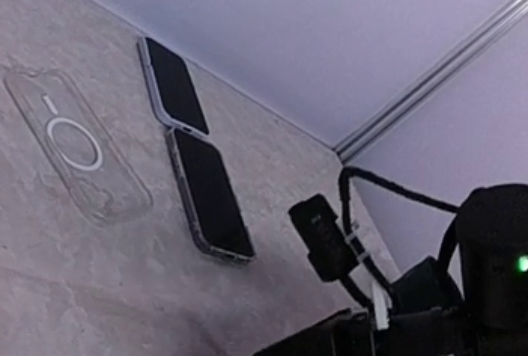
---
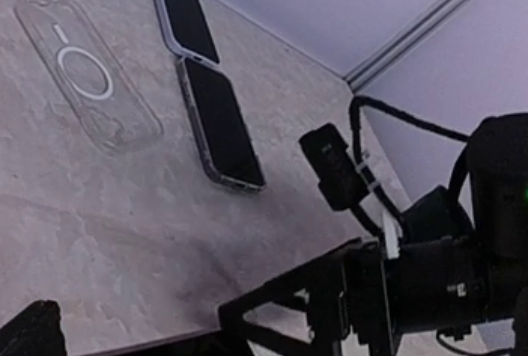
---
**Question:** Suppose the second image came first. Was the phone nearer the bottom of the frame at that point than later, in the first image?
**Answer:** No.

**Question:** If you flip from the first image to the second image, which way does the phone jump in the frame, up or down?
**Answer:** Up.

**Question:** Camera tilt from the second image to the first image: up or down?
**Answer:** Up.

